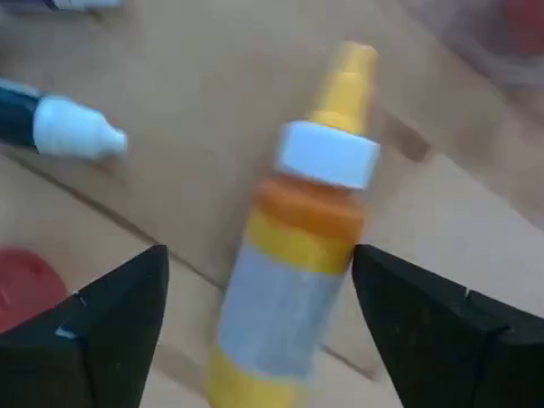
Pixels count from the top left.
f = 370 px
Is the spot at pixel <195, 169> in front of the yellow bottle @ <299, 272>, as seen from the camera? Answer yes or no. no
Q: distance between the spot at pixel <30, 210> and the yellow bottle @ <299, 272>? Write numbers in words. ten centimetres
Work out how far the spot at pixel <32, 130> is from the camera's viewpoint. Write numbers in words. ten centimetres
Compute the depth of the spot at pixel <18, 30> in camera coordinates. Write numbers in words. eleven centimetres
